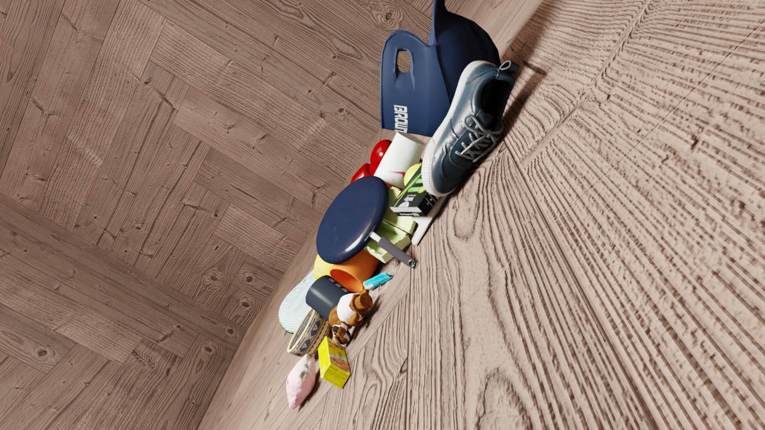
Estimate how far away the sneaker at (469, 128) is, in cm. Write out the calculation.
Edge pixels: (506, 60), (440, 197)
True size across the line of sight ≈ 23.8 cm
Apparent size = sqrt((506 - 440)^2 + (197 - 60)^2) = 152 px
Focal length ≈ 550 px
Depth = focal length * true size / apparent size = 550 * 23.8 / 152 = 86.1 cm
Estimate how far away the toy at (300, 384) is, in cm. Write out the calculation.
Edge pixels: (316, 360), (288, 403)
True size across the line of sight ≈ 9.7 cm
Apparent size = sqrt((316 - 288)^2 + (403 - 360)^2) = 51 px
Depth = focal length * true size / apparent size = 550 * 9.7 / 51 = 104.6 cm
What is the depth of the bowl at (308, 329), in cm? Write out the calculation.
Edge pixels: (322, 317), (293, 355)
True size across the line of sight ≈ 10.2 cm
Apparent size = sqrt((322 - 293)^2 + (355 - 317)^2) = 48 px
Depth = focal length * true size / apparent size = 550 * 10.2 / 48 = 116.9 cm
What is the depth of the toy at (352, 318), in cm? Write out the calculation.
Edge pixels: (367, 290), (332, 338)
True size across the line of sight ≈ 10.5 cm
Apparent size = sqrt((367 - 332)^2 + (338 - 290)^2) = 59 px
Depth = focal length * true size / apparent size = 550 * 10.5 / 59 = 97.9 cm
